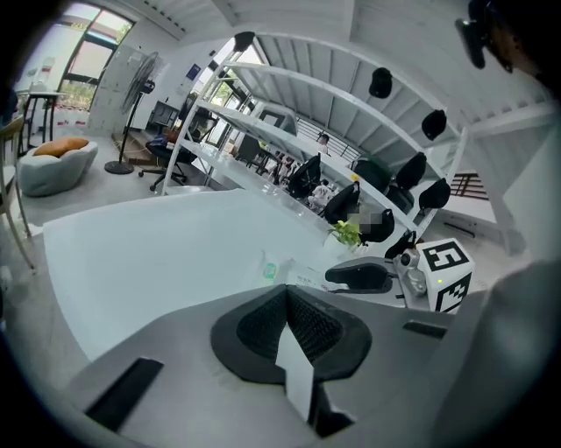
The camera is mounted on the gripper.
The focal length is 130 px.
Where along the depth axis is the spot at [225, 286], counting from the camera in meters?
0.164 meters.
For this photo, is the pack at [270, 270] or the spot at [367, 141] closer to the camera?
The pack at [270, 270].
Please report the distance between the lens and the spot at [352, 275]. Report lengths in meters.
0.188 meters.
